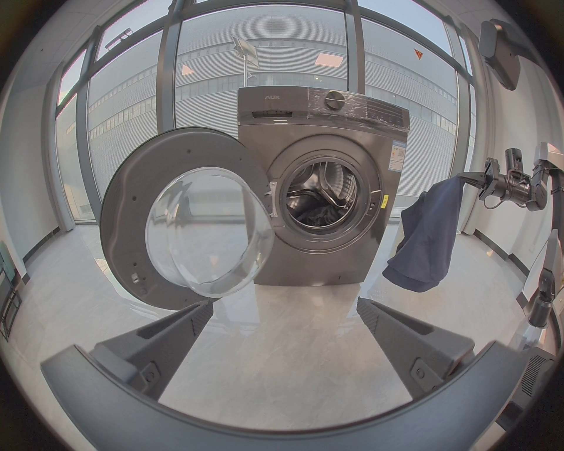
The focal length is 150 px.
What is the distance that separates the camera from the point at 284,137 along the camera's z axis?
0.43 metres

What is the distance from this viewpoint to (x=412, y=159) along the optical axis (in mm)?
1161

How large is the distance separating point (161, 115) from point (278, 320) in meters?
1.55

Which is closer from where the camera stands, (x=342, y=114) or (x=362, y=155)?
(x=342, y=114)

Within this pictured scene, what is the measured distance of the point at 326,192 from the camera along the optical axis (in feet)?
2.62

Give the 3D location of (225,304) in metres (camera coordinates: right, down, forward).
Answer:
(-0.267, 0.377, 0.646)

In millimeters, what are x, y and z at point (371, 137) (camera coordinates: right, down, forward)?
(292, -287, 412)

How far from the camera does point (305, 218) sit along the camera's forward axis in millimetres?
697

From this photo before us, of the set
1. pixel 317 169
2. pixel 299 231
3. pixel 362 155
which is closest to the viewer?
pixel 362 155

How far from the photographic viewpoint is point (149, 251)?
22.5 centimetres

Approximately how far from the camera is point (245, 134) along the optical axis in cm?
42.4

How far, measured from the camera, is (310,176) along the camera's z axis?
746 millimetres

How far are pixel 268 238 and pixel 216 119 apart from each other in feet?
3.88

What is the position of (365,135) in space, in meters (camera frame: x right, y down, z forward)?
(0.269, -0.288, 0.411)

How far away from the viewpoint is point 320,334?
0.53 m

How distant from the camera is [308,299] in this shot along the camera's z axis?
690 millimetres

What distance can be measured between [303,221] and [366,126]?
18.72 inches

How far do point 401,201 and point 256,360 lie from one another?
72.30 inches

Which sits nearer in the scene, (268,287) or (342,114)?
(342,114)

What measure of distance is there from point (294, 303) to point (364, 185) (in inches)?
23.38

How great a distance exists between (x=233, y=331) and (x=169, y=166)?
629 millimetres

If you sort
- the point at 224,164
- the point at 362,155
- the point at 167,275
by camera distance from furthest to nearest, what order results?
1. the point at 362,155
2. the point at 224,164
3. the point at 167,275

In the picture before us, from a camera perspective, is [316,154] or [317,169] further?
[317,169]
